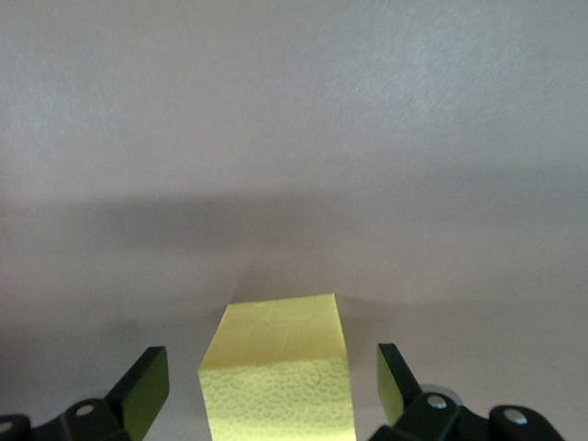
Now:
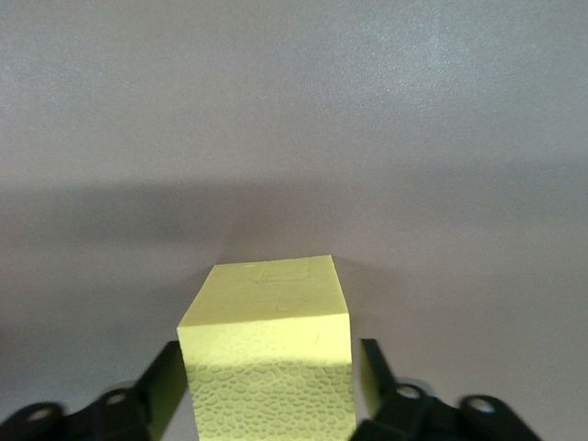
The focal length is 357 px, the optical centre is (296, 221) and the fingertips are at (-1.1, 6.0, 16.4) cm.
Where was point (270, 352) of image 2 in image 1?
[279, 391]
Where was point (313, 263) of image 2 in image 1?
[317, 303]
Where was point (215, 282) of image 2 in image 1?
[229, 323]
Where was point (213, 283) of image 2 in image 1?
[227, 324]
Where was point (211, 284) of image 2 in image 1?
[226, 325]
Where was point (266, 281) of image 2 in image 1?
[275, 322]
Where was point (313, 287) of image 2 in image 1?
[317, 328]
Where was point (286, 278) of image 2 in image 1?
[292, 319]
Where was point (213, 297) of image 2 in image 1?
[228, 339]
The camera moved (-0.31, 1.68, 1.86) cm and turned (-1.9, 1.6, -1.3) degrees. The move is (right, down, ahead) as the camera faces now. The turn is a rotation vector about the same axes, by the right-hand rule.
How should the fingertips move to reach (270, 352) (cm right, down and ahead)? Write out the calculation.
Match in image 1: (279, 391)
Lens distortion: small
Without the rotation = (279, 391) rotated by (1.9, -1.6, 1.3) degrees = (266, 376)
Shift in y = 376 - 352 = 24 px
Pixels from centre = 376 - 221 = 155 px
Depth = (focal length * move down - pixels from centre * move ahead) / shift = (357 * 1.68 - 155 * 1.86) / 24 = (599.76 - 288.3) / 24 = 311.46 / 24 = 13.0 cm
Right of the camera = (x - centre x) * depth / focal length = (270 - 296) * 13.0 / 357 = -0.9 cm
Down from the camera = (y - centre y) * depth / focal length = (352 - 221) * 13.0 / 357 = 4.8 cm
From the fingertips = (right, down, depth) - fingertips = (-0.9, 4.8, 13.0) - (-1.1, 6.0, 16.4) = (0.2, -1.2, -3.4) cm
Between the fingers? maybe
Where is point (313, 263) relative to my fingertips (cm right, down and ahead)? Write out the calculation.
Match in image 1: (317, 303)
Lens distortion: small
Without the rotation = (317, 303) rotated by (1.9, -1.6, 1.3) degrees = (305, 291)
Shift in y = 291 - 263 = 28 px
Pixels from centre = 291 - 221 = 70 px
Depth = (focal length * move down - pixels from centre * move ahead) / shift = (357 * 1.68 - 70 * 1.86) / 28 = (599.76 - 130.2) / 28 = 469.56 / 28 = 16.8 cm
Right of the camera = (x - centre x) * depth / focal length = (313 - 296) * 16.8 / 357 = 0.8 cm
Down from the camera = (y - centre y) * depth / focal length = (263 - 221) * 16.8 / 357 = 2.0 cm
From the fingertips = (right, down, depth) - fingertips = (0.8, 2.0, 16.8) - (-1.1, 6.0, 16.4) = (1.9, -4.0, 0.4) cm
Between the fingers? no
